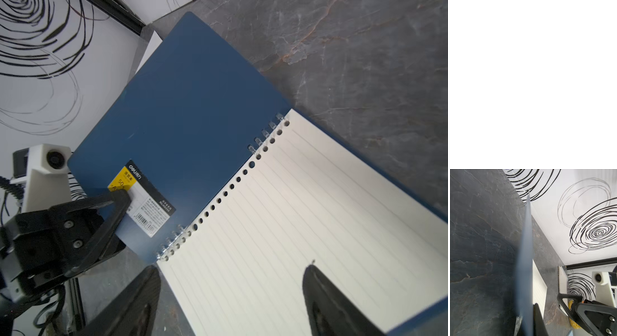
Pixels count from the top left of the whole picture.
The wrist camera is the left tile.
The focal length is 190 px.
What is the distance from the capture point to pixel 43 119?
521 mm

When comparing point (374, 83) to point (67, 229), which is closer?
point (374, 83)

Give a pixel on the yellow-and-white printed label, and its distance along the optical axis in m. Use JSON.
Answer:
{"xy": [143, 197], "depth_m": 0.199}

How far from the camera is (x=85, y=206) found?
0.642ft

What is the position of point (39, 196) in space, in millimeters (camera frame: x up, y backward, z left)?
(-28, -202, 190)

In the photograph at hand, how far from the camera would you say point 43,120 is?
521 millimetres

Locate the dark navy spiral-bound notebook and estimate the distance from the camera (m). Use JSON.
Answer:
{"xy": [195, 117], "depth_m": 0.189}

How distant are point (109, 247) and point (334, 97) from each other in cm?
26.3

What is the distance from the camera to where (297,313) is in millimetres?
144

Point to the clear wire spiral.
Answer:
(258,141)

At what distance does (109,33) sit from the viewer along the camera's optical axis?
55.5 centimetres

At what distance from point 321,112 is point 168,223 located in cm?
17.4

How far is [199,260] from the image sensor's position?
0.220 metres

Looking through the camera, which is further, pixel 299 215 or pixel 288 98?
pixel 288 98

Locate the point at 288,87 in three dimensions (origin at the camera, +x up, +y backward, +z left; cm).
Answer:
(7.5, -18.5, -6.4)

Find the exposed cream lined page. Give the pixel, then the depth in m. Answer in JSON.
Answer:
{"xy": [332, 218], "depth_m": 0.138}

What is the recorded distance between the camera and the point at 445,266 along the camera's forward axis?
98 mm

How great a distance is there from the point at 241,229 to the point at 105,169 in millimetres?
157

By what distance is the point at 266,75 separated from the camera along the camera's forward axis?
20.6cm

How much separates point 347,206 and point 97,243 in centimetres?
22.6
